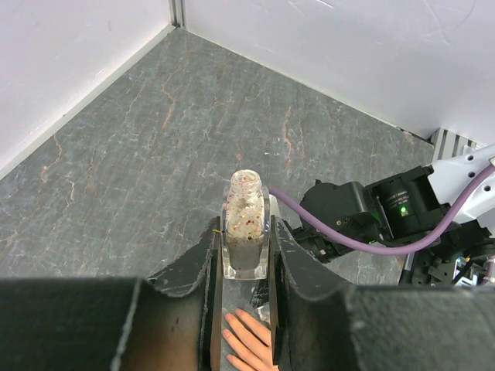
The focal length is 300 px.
Q: How much is the width of the bottle near [246, 205] (inches)? Digits only.
A: 0.8
Q: What's the depth of the bottle near [246, 205] in this frame (inches)? Digits only.
A: 4.8
